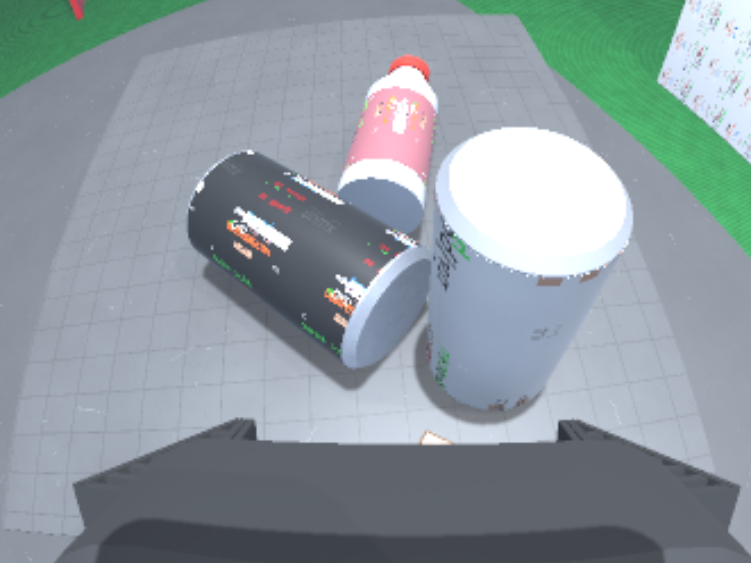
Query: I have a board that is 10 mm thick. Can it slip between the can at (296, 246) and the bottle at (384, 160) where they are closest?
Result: no
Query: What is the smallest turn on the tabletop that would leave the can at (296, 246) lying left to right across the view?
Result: 40 deg
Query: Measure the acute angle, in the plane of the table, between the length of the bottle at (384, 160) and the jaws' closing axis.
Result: 83 deg
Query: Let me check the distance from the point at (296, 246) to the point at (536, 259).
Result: 115 mm
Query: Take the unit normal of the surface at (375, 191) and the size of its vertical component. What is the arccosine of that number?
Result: 90 deg
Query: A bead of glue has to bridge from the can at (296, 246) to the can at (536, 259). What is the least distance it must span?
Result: 7 mm
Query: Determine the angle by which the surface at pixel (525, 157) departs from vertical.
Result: 90 deg
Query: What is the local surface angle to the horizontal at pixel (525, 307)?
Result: 90 deg
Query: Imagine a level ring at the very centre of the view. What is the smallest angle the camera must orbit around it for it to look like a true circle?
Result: 34 deg
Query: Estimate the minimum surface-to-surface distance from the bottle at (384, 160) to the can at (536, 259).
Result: 48 mm
